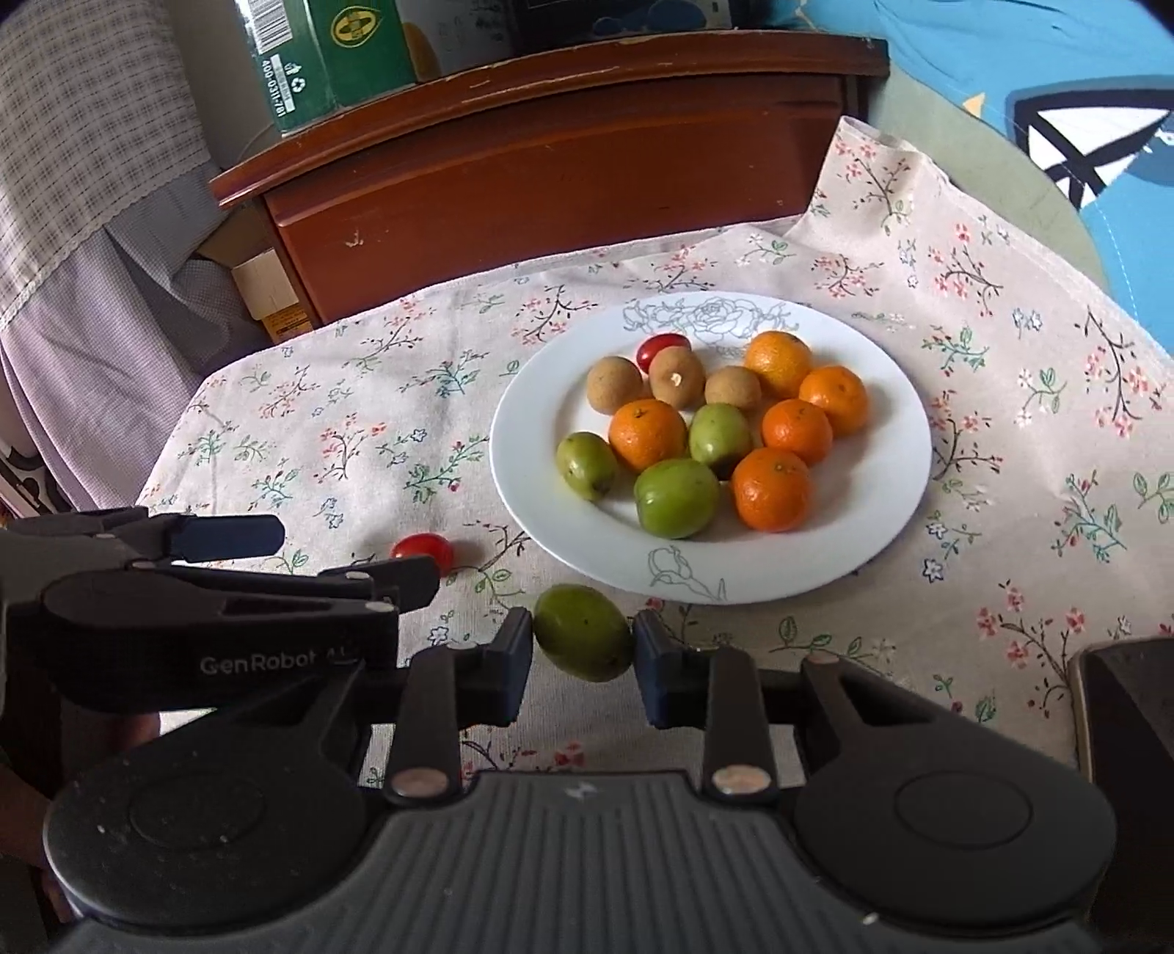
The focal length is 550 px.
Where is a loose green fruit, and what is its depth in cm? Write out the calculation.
Pixel: (582, 641)
Endpoints: (542, 592), (622, 673)
Apparent span = √((622 − 542)² + (673 − 592)²) = 114 px
True span ≈ 3.0 cm
Depth = focal length × true span ÷ apparent span = 550 × 3.0 ÷ 114 = 14.5 cm
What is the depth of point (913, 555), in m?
0.180
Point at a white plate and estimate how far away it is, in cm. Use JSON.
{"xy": [866, 529], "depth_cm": 18.4}
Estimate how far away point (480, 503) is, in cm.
24.8
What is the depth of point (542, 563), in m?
0.218
